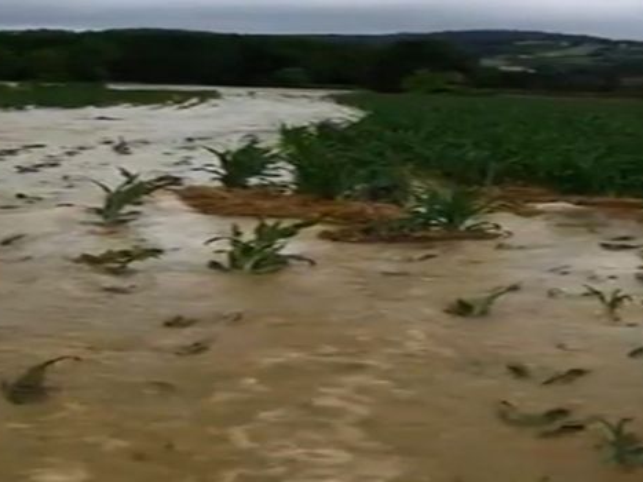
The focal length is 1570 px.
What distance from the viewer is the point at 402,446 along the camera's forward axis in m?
4.15

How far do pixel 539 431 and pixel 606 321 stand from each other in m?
1.83

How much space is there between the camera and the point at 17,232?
342 inches

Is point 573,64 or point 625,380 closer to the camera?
point 625,380

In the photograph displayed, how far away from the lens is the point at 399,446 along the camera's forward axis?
4.15 metres

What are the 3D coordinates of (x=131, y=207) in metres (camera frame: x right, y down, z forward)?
(-1.20, -0.21, 9.91)

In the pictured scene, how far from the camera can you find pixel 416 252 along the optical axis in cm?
814

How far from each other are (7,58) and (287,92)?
13808mm

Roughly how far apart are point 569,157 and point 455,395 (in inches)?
325

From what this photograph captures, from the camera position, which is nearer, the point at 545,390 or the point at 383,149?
the point at 545,390

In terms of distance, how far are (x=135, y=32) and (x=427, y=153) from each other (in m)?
49.9

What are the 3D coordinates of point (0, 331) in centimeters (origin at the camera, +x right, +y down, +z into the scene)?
(-116, 33, 565)

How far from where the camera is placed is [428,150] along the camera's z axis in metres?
13.9

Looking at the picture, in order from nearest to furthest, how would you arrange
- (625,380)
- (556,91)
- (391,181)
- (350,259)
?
(625,380) → (350,259) → (391,181) → (556,91)

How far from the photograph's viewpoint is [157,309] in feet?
20.3

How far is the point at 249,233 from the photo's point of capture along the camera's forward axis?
876 cm

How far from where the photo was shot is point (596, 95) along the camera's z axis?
4408cm

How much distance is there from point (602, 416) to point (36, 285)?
3011 mm

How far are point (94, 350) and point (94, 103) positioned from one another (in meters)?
29.0

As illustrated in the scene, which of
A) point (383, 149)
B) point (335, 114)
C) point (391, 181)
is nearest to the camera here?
point (391, 181)

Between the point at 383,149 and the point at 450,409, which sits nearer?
the point at 450,409

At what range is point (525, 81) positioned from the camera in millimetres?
48261

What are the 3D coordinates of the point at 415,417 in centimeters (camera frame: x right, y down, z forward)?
(27, 51, 447)
